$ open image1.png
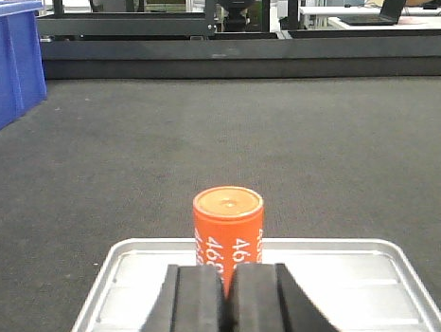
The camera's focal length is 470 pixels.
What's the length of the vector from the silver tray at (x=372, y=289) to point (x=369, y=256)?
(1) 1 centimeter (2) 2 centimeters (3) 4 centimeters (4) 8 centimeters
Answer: 3
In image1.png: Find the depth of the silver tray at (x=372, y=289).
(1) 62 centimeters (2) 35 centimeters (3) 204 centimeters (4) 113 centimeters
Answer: 2
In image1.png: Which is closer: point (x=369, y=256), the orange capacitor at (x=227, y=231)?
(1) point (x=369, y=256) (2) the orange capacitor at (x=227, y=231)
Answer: 2
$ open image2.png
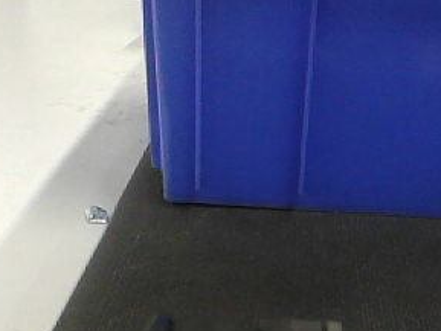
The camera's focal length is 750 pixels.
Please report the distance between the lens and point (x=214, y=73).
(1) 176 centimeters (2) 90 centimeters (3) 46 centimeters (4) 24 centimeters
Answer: 3
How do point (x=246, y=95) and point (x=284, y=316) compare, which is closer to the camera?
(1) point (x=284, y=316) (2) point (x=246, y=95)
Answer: 1
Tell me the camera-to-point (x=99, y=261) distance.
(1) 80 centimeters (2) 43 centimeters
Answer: 2
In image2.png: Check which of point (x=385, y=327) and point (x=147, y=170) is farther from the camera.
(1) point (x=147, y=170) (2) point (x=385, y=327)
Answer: 1
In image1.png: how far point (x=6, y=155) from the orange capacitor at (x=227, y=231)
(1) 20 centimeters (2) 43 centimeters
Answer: 2
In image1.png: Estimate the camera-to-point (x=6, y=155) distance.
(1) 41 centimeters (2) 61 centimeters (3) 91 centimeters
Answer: 2
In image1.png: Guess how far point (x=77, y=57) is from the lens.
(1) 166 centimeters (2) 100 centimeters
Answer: 2
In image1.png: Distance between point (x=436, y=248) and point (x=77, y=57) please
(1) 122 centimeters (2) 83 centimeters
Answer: 2
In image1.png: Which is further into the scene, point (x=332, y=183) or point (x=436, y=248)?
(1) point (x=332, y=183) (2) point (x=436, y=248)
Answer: 1
